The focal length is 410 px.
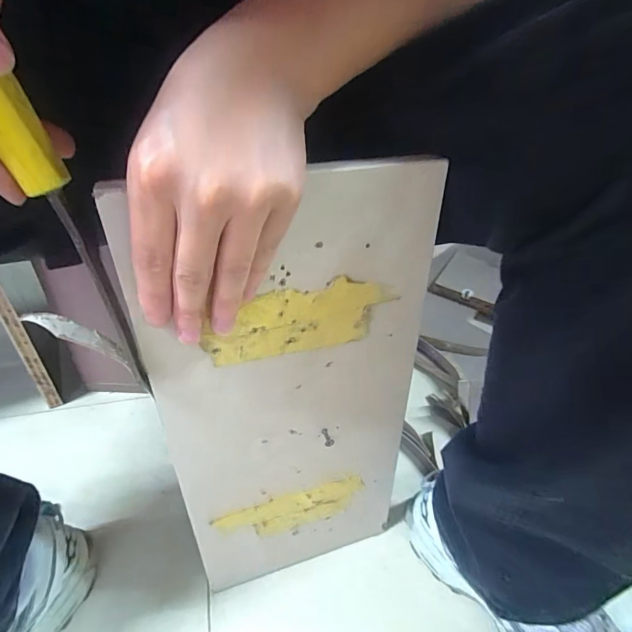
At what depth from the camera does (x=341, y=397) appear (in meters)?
0.325

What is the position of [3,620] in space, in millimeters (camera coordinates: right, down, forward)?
(-233, 228, 307)

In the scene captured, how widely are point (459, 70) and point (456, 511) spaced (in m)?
0.353

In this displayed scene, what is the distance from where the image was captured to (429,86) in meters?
0.324

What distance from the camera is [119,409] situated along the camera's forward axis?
0.593 meters

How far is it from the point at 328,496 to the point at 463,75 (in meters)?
0.373

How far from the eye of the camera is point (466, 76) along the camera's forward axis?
0.982 ft

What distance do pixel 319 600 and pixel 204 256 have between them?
0.404 m

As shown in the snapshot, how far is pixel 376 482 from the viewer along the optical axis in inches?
16.10

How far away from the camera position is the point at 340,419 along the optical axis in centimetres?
33.9

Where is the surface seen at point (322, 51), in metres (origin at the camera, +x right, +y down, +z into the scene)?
(0.003, -0.136, 0.212)

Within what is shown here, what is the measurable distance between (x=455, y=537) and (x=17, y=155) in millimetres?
414

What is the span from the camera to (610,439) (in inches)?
10.01

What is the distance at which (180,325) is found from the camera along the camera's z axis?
0.758 ft

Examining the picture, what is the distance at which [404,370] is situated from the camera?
328 millimetres

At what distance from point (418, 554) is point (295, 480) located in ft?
0.650

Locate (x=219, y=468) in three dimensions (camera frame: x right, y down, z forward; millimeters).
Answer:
(-76, 120, 323)

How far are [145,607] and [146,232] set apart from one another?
1.348 ft

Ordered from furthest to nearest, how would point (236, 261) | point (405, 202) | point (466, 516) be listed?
point (466, 516)
point (405, 202)
point (236, 261)

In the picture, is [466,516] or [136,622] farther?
[136,622]

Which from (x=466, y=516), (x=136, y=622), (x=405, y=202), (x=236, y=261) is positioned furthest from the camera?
(x=136, y=622)

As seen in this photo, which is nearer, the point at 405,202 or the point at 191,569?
the point at 405,202

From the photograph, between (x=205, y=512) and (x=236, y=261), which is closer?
(x=236, y=261)
